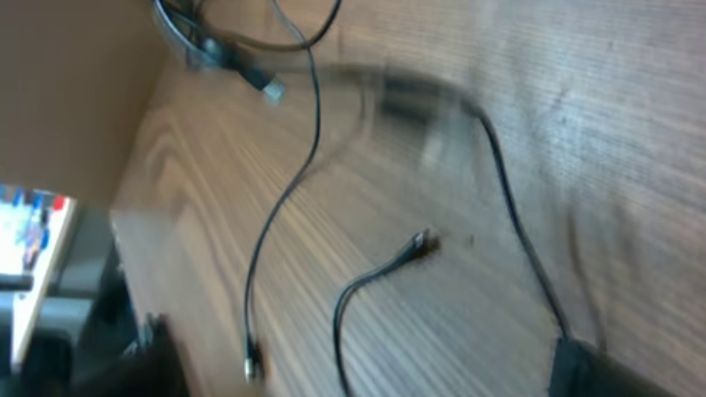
What is the depth value of the spot at [216, 311]? A rough figure will do. Spell it out.
Answer:
forty-four centimetres
Camera-to-spot at [124, 121] range? A rough figure will do. Spell it out.
Answer:
eighty-one centimetres
Give me the depth of the spot at [413, 148]. A rough figure will do. Spell it out.
Answer:
twenty-eight centimetres
Of the two, the spot at [637, 281] and the spot at [539, 301], which is closest to the camera?
Answer:
the spot at [637, 281]
Quick one: depth of the spot at [72, 110]? A rough figure will do. Spell it out.
Answer:
seventy-six centimetres
I want to know how far the spot at [539, 301] is from the spot at [72, 110]. A rough figure will do. Spell it out.
Answer:
eighty centimetres
What is the distance between the camera and the spot at [20, 137]? A rough figure will do. Spell it out.
Answer:
seventy-five centimetres
Distance between the spot at [637, 281] and the spot at [413, 148] please
A rough figure will do. Spell it out.
Answer:
fifteen centimetres
